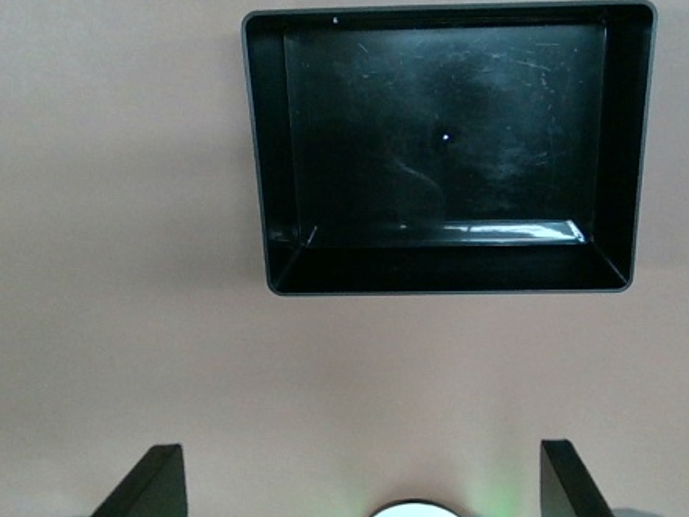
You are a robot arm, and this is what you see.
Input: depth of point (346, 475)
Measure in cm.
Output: About 73.2 cm.
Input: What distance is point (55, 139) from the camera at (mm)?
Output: About 628 mm.
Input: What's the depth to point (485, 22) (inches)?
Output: About 20.6 in.
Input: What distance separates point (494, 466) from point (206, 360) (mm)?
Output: About 354 mm.
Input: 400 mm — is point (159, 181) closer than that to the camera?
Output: No.
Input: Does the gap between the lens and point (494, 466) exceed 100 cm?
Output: No.
